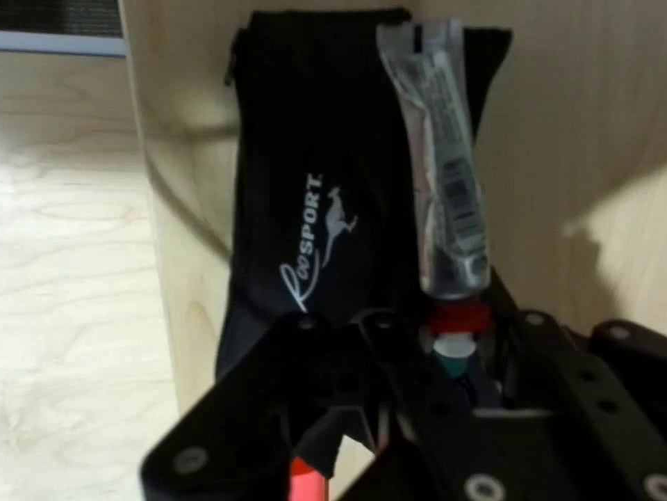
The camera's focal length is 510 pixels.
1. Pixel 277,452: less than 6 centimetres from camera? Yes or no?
no
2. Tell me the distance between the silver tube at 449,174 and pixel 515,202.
Around 13.6 centimetres, point to point.
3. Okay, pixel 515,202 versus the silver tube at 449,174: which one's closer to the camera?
The silver tube at 449,174 is nearer the lens.
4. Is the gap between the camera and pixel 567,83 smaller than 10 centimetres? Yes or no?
no
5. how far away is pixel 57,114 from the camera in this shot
Depth: 26.8 centimetres.
